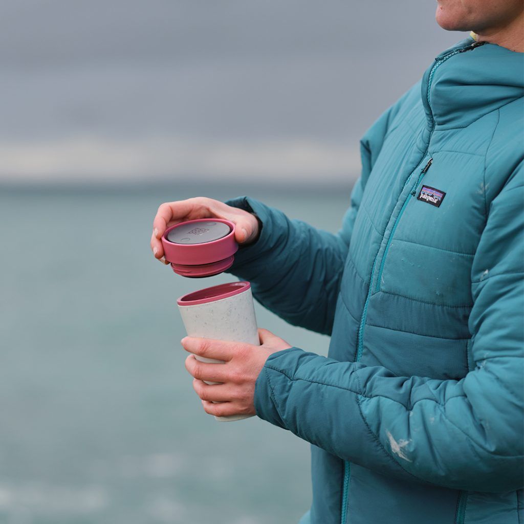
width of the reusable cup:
0.09m
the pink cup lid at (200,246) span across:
0.09m
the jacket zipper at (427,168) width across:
0.01m
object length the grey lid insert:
0.08m
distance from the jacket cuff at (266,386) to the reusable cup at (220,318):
0.11m
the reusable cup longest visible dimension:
0.16m
